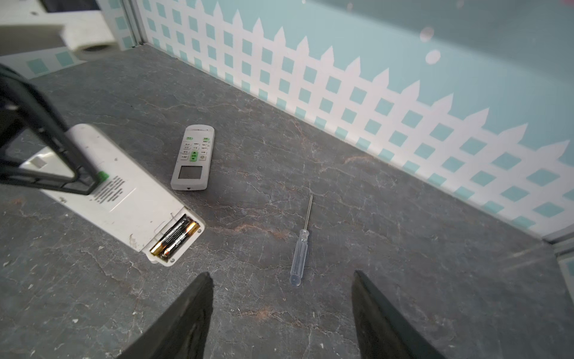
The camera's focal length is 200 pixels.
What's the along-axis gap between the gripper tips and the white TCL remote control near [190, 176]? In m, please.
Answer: Roughly 0.24 m.
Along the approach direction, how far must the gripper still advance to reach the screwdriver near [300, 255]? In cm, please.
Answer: The screwdriver near [300, 255] is 15 cm ahead.
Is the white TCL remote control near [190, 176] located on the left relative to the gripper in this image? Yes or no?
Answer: yes
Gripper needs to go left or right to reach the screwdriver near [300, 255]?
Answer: Right, judging by the image.
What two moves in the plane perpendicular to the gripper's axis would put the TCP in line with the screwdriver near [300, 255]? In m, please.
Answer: In the gripper frame, pointing the fingers straight at the screwdriver near [300, 255] calls for a shift of 0.03 m to the right and 0.15 m down.
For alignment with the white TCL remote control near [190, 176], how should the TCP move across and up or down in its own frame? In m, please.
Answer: Go 0.15 m to the left and 0.07 m down.
